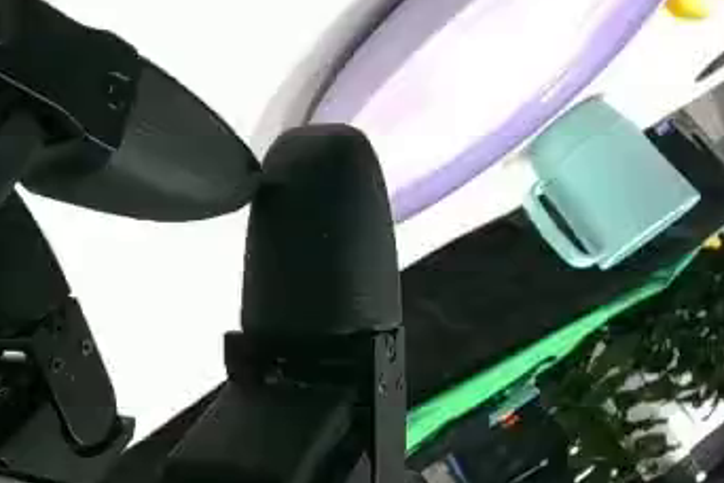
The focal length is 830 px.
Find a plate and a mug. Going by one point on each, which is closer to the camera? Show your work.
Plate: at (517, 34), depth ≈ 35.0 cm
Mug: at (591, 191), depth ≈ 52.7 cm
Comparison: 35.0 < 52.7
Closer to the camera: plate
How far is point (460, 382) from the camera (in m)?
0.977
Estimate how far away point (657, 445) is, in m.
4.184
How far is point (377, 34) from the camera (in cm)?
26.8
